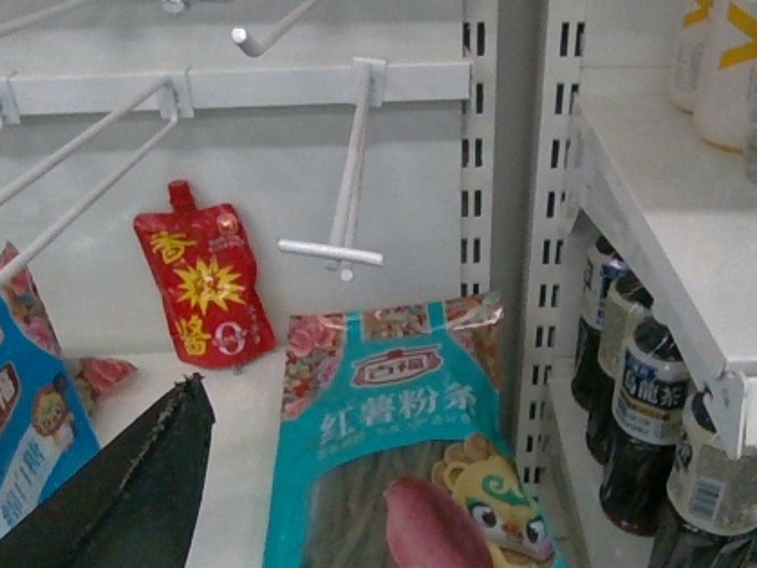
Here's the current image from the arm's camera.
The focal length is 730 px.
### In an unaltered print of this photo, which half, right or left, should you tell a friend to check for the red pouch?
Left.

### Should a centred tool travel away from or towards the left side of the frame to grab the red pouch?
Towards.

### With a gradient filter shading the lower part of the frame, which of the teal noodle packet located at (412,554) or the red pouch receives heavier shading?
The teal noodle packet.

